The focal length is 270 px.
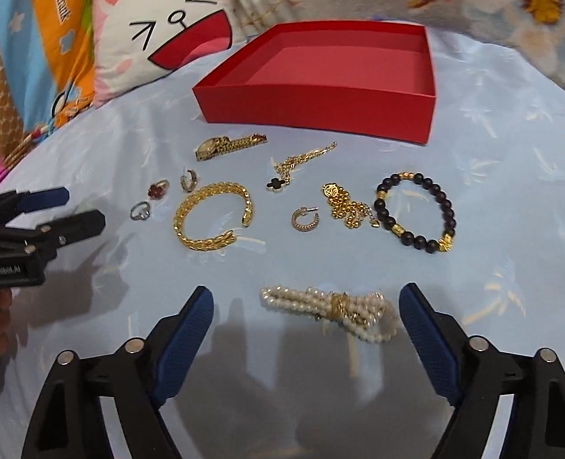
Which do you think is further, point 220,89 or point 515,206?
point 220,89

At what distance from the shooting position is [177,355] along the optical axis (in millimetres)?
77

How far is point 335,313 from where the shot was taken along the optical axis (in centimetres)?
12.4

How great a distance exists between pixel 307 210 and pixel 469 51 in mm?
359

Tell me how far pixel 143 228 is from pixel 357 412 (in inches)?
7.49

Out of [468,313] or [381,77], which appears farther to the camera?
[381,77]

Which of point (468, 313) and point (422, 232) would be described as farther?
point (422, 232)

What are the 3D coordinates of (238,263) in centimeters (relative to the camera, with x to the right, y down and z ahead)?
(-2.7, 2.1, 16.4)

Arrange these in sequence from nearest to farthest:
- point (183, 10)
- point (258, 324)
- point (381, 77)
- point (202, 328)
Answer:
point (202, 328), point (258, 324), point (381, 77), point (183, 10)

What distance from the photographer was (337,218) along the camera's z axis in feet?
0.574

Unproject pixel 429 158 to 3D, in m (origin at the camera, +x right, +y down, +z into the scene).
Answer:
(0.123, -0.059, 0.198)

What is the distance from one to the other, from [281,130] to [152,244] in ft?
0.518

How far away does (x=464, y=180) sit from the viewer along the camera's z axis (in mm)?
177

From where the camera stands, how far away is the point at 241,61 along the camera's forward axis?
314mm

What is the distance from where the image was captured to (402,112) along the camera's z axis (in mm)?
190

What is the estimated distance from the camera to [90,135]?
354 millimetres

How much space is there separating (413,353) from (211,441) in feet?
0.357

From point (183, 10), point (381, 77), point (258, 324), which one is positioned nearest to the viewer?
point (258, 324)

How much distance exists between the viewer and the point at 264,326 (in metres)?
0.137

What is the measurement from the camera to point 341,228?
0.170 metres

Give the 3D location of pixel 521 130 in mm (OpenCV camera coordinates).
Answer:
(251, -104, 189)

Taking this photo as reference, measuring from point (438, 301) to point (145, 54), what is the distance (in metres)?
0.616
